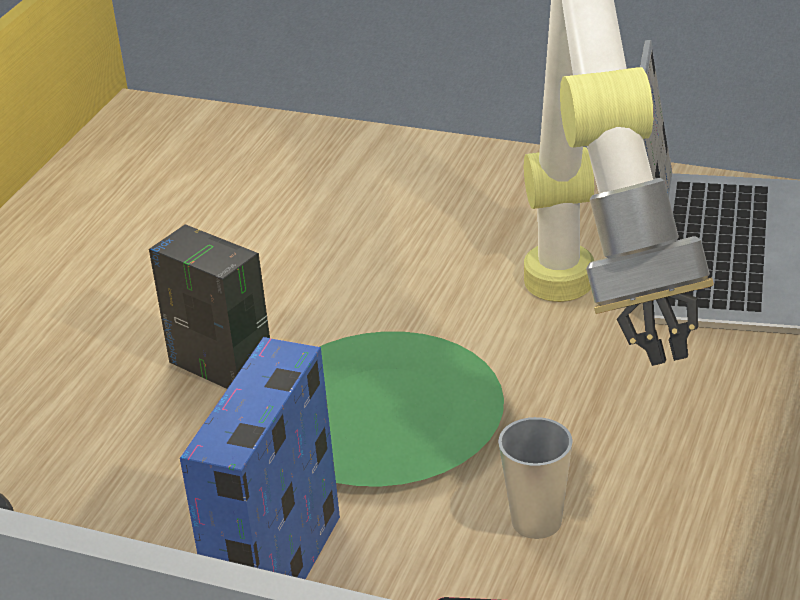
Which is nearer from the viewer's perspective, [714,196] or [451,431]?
[451,431]

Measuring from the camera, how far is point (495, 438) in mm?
1696

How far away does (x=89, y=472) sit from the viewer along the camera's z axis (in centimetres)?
169.1

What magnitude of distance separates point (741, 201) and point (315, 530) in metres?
0.755

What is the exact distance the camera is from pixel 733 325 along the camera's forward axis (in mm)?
1815

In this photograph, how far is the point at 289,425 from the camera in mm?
1446

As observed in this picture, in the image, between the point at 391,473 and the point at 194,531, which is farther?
the point at 391,473

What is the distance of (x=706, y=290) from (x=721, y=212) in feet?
0.541

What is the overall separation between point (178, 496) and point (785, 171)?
2300mm

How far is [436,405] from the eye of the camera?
5.705 feet

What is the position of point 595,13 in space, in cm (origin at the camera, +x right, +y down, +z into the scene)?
(17.4, -25.5, 146.1)

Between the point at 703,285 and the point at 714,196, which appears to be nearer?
the point at 703,285

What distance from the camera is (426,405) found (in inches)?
68.50

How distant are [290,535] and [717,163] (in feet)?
7.824

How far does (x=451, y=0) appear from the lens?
443.2 cm

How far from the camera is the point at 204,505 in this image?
140.1 cm

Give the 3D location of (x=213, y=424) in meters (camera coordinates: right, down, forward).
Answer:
(-0.160, 0.107, 1.409)
